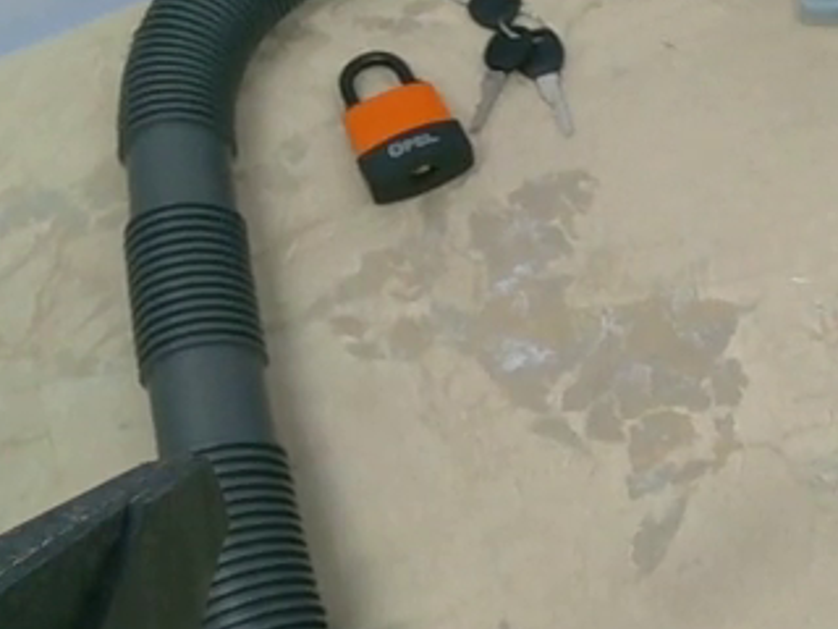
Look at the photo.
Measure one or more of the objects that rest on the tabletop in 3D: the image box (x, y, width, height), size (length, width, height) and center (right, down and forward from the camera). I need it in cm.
- orange and black padlock: [338, 50, 136, 154]; [6.1, 4.4, 2.5]; [-0.8, -7.8, 48.6] cm

